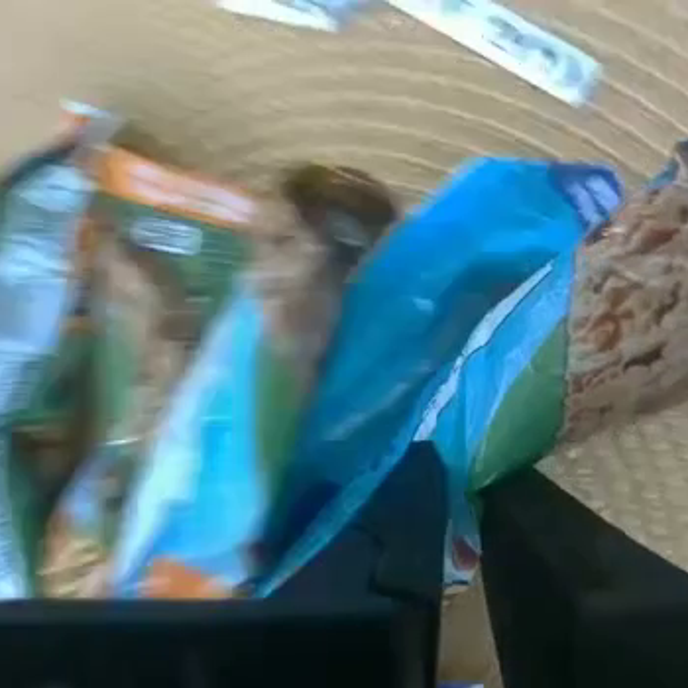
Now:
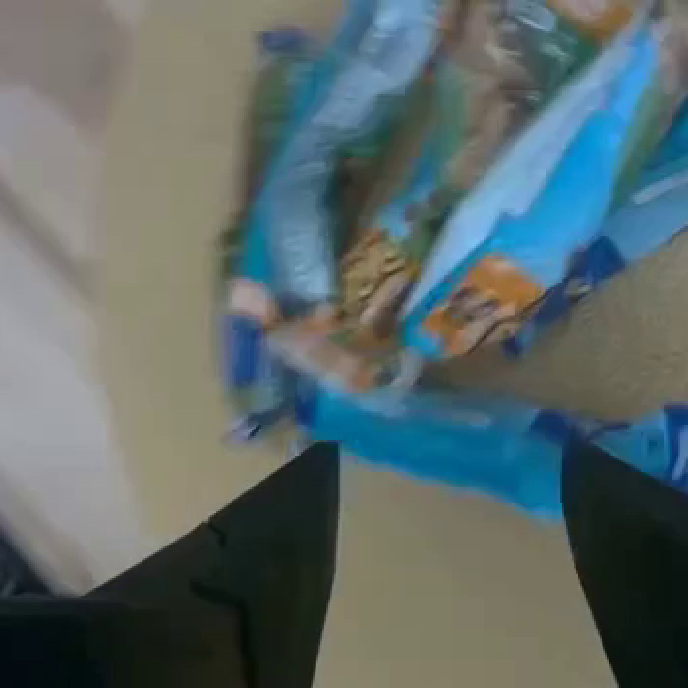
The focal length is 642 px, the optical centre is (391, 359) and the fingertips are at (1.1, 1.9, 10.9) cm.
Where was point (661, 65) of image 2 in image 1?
[265, 331]
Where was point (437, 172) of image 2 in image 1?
[110, 442]
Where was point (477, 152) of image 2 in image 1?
[153, 407]
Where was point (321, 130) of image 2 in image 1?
out of view
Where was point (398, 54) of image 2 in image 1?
[26, 312]
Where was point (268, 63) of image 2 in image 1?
out of view
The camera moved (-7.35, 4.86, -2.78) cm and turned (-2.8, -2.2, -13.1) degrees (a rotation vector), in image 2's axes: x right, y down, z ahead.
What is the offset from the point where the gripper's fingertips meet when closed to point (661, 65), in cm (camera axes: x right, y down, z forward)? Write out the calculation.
Match in image 1: (265, 331)
Lens distortion: small
Without the rotation = (265, 331) rotated by (2.8, 2.2, 13.1) degrees = (303, 275)
Parallax in x = 303 - 661 = -358 px
Pixels from centre = 303 - 391 = -88 px
Depth = (focal length · move right - pixels from centre · move ahead) / parallax = (642 · (-7.35) - (-88) · (-2.78)) / (-358) = (-4718.7 - 244.64) / (-358) = -4963.34 / (-358) = 13.9 cm
Right of the camera = (x - centre x) · depth / focal length = (661 - 391) · 13.9 / 642 = 5.8 cm
Down from the camera = (y - centre y) · depth / focal length = (65 - 359) · 13.9 / 642 = -6.4 cm
From the fingertips = (right, down, depth) - fingertips = (5.8, -6.4, 13.9) - (1.1, 1.9, 10.9) = (4.7, -8.3, 3.0) cm
If I closed now, would that point be between the fingertips? no
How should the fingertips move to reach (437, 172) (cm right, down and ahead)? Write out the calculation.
Match in image 1: (110, 442)
Lens distortion: small
Without the rotation = (110, 442) rotated by (2.8, 2.2, 13.1) degrees = (132, 348)
Parallax in x = 132 - 437 = -305 px
Pixels from centre = 132 - 391 = -259 px
Depth = (focal length · move right - pixels from centre · move ahead) / parallax = (642 · (-7.35) - (-259) · (-2.78)) / (-305) = (-4718.7 - 720.02) / (-305) = -5438.72 / (-305) = 17.8 cm
Right of the camera = (x - centre x) · depth / focal length = (437 - 391) · 17.8 / 642 = 1.3 cm
Down from the camera = (y - centre y) · depth / focal length = (172 - 359) · 17.8 / 642 = -5.2 cm
From the fingertips = (right, down, depth) - fingertips = (1.3, -5.2, 17.8) - (1.1, 1.9, 10.9) = (0.2, -7.1, 6.9) cm
If I closed now, would that point be between the fingertips? no
